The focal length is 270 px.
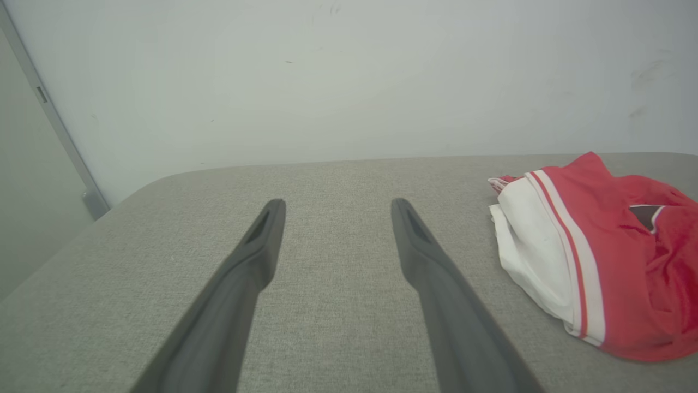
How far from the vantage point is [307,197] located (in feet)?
1.217

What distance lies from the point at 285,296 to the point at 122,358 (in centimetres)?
13.2

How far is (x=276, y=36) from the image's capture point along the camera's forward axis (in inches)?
21.93

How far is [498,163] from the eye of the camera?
1.425 feet

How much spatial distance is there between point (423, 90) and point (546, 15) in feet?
0.946

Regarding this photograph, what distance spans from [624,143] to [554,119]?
0.753ft

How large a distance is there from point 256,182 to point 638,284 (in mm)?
445

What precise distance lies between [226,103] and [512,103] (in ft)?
2.225

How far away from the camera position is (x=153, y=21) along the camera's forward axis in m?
0.539

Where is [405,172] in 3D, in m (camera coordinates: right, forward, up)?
(0.094, 0.423, 0.026)

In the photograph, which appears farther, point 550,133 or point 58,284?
point 550,133

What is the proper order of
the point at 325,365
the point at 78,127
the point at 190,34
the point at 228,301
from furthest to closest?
the point at 78,127 > the point at 190,34 > the point at 325,365 > the point at 228,301

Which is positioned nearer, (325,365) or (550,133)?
(325,365)

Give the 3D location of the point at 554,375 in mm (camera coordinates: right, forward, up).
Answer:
(143, 172, -128)

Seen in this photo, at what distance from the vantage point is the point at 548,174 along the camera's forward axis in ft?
0.870

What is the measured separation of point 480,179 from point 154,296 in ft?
1.364

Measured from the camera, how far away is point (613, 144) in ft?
2.177

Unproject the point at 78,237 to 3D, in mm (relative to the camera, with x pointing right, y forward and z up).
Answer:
(-367, 350, -68)

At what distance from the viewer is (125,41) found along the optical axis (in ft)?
1.824

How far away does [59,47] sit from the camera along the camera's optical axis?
0.555m

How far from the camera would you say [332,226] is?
31.2 cm

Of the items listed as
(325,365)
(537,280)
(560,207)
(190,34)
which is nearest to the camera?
(325,365)

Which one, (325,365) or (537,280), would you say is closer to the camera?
(325,365)
